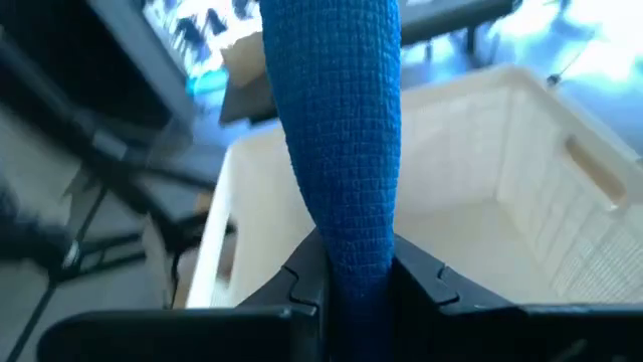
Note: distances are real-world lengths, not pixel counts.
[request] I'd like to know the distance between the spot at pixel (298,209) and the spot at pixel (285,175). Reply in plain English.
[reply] Going straight from the spot at pixel (298,209) to the spot at pixel (285,175) covers 6.5 centimeters.
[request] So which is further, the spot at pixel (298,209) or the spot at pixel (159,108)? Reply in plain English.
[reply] Depth comparison of the spot at pixel (298,209) and the spot at pixel (159,108): the farther is the spot at pixel (159,108).
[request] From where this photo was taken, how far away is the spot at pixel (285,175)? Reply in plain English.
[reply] The z-distance from the camera to the spot at pixel (285,175) is 46.0 centimeters.
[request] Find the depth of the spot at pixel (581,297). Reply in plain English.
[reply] Relative to the camera, the spot at pixel (581,297) sits at a depth of 33.8 centimeters.
